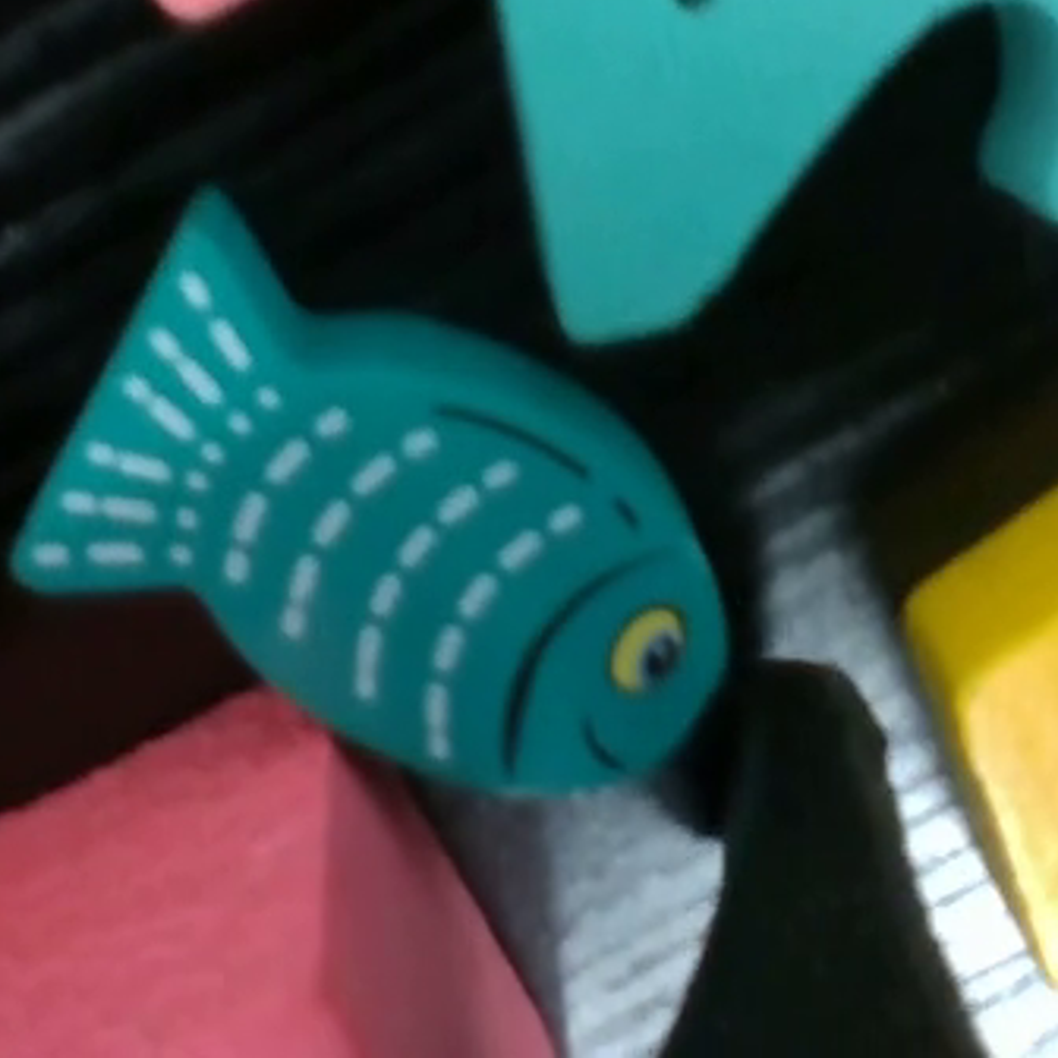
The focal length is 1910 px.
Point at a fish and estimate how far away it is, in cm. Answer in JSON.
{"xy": [439, 546], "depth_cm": 10.6}
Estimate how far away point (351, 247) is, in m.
0.113
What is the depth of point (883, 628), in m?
0.120
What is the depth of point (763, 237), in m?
0.112
